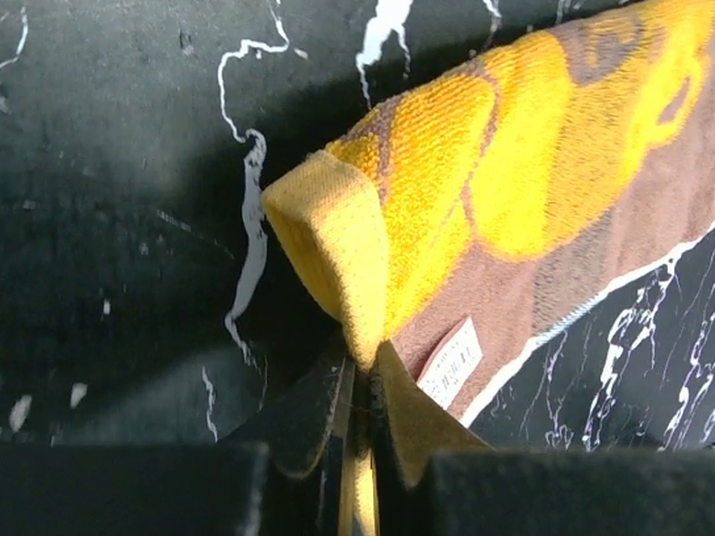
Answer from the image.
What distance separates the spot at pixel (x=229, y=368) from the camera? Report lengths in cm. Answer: 15.6 cm
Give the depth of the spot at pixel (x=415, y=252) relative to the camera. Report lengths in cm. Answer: 14.3 cm
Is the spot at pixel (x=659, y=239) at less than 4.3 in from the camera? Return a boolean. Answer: false
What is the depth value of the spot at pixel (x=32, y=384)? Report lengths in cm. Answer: 12.5 cm
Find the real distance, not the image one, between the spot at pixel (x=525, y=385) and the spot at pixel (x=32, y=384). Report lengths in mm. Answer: 206 mm
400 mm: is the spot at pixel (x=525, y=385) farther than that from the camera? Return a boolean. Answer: false
